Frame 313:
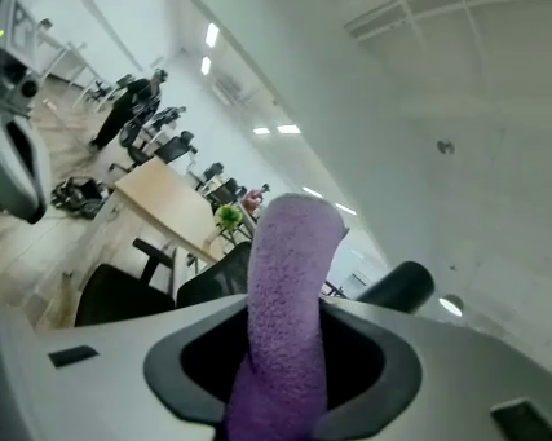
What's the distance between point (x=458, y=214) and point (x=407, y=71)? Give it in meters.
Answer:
2.33
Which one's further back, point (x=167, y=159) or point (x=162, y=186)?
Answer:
point (x=167, y=159)
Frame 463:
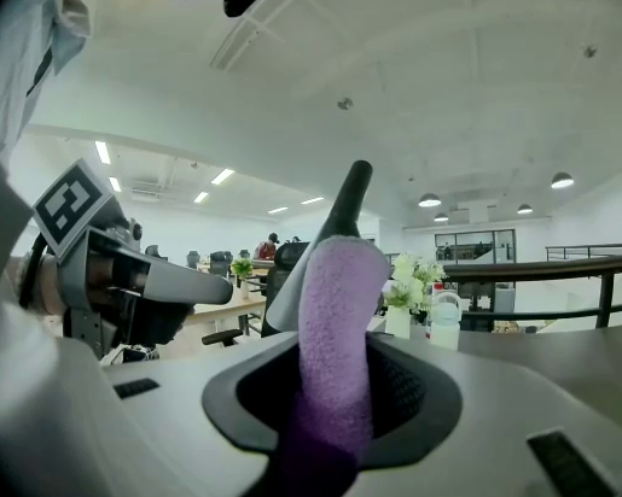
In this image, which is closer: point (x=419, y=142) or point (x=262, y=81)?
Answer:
point (x=262, y=81)
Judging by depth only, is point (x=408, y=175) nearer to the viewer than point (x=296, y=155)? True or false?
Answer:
False
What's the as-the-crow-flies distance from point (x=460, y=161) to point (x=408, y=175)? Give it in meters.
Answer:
1.29
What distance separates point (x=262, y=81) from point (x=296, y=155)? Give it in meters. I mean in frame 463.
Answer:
1.25
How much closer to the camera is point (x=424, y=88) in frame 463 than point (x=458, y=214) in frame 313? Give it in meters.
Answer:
0.67
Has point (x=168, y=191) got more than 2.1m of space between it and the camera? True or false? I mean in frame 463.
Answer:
True
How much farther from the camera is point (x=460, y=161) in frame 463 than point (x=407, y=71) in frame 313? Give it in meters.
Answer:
1.38
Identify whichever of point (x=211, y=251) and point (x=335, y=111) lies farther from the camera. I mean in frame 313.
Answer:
point (x=335, y=111)
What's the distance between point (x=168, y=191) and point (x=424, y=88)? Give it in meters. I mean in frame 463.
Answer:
7.10
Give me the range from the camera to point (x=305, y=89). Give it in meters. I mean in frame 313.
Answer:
1.91
